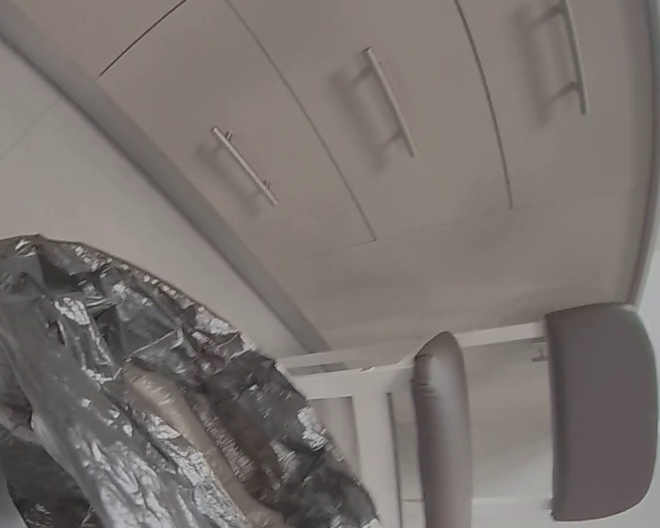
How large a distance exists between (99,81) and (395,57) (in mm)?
390

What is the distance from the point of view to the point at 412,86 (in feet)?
1.573

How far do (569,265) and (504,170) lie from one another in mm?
236

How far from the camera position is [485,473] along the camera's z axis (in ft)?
3.323

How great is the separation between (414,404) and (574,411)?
1.457 ft

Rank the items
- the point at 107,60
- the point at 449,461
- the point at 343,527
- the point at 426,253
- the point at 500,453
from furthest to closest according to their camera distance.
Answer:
the point at 500,453
the point at 426,253
the point at 107,60
the point at 449,461
the point at 343,527

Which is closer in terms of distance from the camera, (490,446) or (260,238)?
(260,238)

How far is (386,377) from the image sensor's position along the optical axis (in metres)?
0.389

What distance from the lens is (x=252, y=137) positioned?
549 millimetres

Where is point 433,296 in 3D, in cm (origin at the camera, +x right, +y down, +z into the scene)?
(20.6, 5.9, 76.8)

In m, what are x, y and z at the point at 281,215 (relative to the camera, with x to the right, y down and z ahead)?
(-0.081, -0.083, 0.656)

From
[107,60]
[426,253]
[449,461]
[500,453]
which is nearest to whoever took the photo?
[449,461]

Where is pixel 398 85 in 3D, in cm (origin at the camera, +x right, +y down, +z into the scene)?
(9.0, -22.1, 48.1)

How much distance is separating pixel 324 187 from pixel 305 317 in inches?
14.09

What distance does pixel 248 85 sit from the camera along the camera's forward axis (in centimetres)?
49.1

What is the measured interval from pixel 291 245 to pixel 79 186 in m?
0.375

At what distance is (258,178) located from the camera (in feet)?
1.887

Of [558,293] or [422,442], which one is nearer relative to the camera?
[422,442]

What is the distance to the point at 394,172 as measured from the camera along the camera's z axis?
0.576 meters

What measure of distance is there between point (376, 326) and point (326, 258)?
9.11 inches

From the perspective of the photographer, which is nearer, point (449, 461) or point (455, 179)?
point (449, 461)

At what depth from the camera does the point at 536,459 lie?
38.78 inches

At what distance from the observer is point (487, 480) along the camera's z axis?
0.998 metres
